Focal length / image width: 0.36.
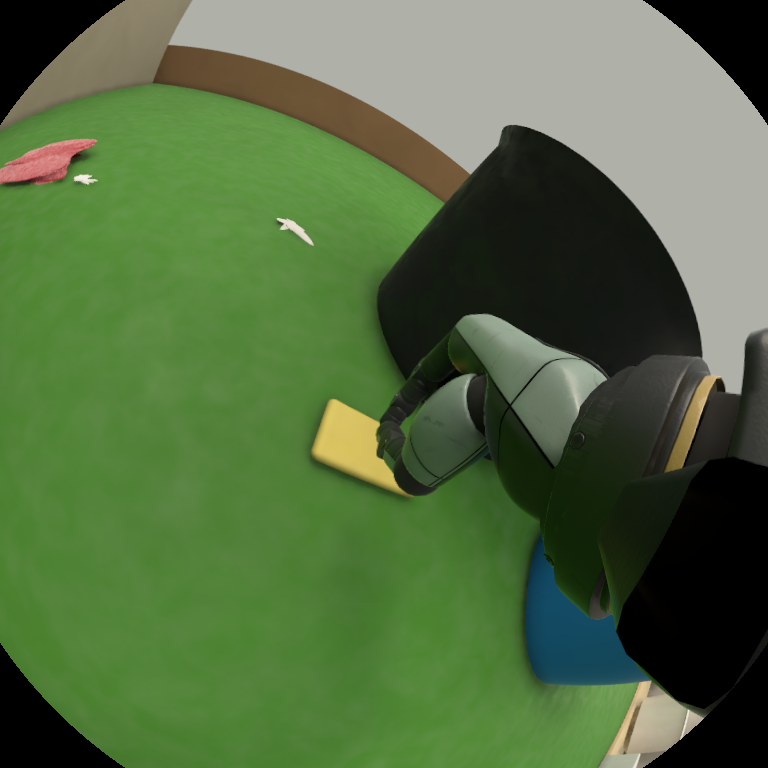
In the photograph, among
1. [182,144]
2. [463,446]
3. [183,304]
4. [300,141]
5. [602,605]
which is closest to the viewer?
[602,605]

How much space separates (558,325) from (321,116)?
2.021m

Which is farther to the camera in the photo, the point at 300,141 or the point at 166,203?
the point at 300,141

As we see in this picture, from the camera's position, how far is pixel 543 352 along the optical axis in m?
0.072

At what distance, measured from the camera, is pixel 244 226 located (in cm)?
39.8

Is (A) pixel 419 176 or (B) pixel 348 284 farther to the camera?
(A) pixel 419 176

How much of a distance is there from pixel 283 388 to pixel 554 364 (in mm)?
288

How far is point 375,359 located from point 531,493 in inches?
14.64

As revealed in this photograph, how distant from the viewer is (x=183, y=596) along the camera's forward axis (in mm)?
139

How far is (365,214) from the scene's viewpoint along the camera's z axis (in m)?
0.723

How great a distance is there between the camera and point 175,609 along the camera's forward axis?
12.7 centimetres

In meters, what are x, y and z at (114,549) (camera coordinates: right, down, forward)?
(-0.220, 0.135, 0.121)

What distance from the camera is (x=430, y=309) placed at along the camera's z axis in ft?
1.220

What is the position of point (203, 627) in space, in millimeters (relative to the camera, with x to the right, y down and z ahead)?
(-149, 201, 132)

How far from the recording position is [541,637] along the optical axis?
0.267m

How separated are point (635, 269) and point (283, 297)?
1.459ft

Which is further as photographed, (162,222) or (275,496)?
(162,222)

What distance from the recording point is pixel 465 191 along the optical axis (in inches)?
13.14

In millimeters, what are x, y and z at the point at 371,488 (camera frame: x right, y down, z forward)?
(-14, 120, 305)

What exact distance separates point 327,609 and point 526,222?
45.5cm

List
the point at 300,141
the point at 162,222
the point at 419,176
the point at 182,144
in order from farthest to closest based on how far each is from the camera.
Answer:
1. the point at 419,176
2. the point at 300,141
3. the point at 182,144
4. the point at 162,222

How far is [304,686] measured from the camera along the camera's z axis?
0.140 meters

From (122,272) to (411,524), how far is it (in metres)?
0.492
